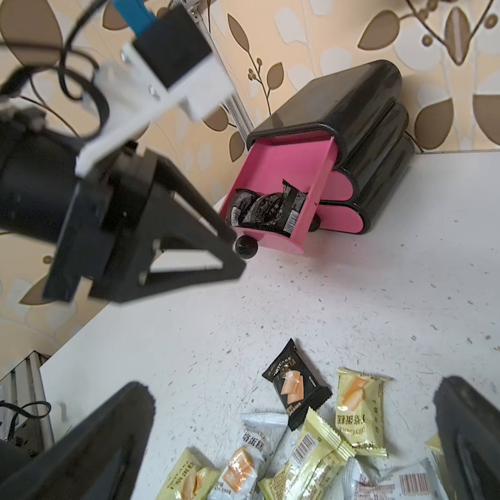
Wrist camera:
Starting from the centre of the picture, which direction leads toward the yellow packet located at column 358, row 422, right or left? right
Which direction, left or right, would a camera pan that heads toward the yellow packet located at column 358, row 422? right
